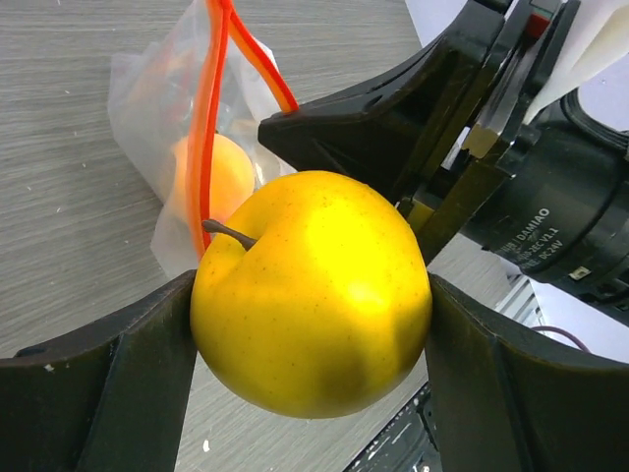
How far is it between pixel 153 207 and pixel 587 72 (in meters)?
0.33

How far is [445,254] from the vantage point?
603 millimetres

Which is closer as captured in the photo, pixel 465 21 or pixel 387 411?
pixel 465 21

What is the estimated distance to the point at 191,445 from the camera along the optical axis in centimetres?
32.2

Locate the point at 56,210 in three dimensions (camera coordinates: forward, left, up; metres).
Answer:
(0.295, 0.200, 0.021)

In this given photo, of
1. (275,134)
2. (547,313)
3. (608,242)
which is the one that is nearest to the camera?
(608,242)

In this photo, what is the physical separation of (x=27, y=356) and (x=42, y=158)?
289 mm

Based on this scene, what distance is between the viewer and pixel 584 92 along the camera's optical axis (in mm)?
586

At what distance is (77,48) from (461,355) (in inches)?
15.14

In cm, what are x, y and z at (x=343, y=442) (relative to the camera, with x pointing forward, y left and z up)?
(41.7, -3.1, -22.3)

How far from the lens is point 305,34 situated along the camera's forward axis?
50.3 centimetres

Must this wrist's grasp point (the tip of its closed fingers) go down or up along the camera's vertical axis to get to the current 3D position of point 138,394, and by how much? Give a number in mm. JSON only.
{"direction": "down", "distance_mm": 21}

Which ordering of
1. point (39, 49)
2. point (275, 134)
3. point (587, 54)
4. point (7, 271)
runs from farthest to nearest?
1. point (39, 49)
2. point (7, 271)
3. point (275, 134)
4. point (587, 54)

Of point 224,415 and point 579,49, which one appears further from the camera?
point 224,415

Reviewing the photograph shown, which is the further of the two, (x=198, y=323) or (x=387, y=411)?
(x=387, y=411)

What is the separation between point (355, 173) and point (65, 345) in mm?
125

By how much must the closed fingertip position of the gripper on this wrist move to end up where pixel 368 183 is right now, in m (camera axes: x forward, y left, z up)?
(0.017, -0.025, 0.040)

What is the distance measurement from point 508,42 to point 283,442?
0.38m

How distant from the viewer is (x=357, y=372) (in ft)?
0.32

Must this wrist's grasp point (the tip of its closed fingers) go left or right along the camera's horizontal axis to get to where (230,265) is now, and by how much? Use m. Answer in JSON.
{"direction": "left", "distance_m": 0.022}

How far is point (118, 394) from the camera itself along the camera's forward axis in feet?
0.27

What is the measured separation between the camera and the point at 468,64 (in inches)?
4.00

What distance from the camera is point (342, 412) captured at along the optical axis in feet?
0.34

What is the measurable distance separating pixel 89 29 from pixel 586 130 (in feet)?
1.27

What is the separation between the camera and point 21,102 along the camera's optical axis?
0.29 m

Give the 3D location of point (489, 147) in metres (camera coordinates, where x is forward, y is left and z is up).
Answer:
(0.096, -0.044, 0.023)

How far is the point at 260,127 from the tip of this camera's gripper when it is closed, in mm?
87
